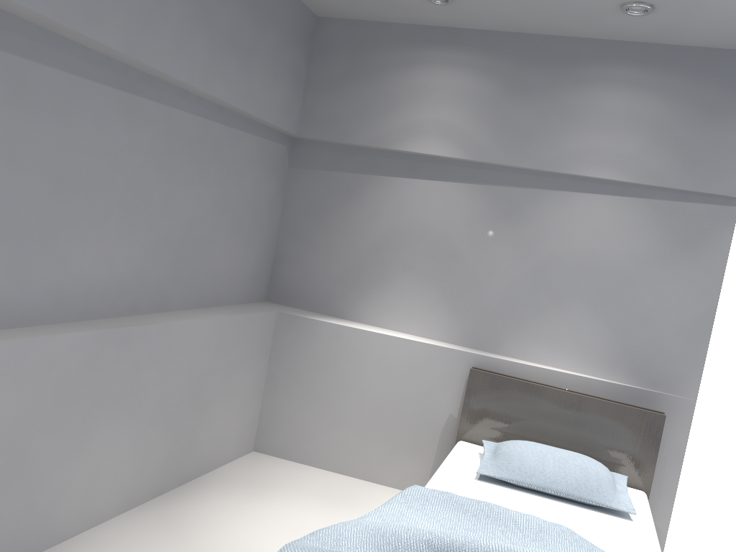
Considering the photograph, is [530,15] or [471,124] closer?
[530,15]

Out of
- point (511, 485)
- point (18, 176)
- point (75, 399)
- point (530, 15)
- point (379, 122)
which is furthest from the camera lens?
point (379, 122)

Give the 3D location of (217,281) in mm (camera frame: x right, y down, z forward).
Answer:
(-863, 31, 3653)

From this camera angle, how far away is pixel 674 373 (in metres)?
3.47

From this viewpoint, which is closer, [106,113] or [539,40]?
[106,113]

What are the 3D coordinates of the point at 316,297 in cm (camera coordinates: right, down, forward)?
(-33, 14, 415)

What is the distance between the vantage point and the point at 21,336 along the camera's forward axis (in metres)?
2.30

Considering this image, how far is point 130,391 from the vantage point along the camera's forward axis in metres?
2.85

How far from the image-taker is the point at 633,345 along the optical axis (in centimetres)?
353

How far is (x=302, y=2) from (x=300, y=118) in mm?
676

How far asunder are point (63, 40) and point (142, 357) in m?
1.35

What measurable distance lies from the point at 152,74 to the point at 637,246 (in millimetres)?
2638

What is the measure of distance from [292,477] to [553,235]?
2.06m

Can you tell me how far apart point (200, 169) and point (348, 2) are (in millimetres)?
1316

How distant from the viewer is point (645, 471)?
3304 millimetres

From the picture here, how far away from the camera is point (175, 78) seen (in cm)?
281

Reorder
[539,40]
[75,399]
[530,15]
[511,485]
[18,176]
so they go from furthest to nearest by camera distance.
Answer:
[539,40], [530,15], [511,485], [75,399], [18,176]

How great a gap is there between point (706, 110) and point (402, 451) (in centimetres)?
253

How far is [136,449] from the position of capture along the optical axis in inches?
117

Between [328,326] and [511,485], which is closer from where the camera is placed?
[511,485]

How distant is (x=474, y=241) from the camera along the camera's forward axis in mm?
3811

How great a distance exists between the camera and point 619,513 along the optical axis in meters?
2.91

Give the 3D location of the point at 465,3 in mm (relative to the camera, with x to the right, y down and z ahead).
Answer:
(511, -1431, 3345)
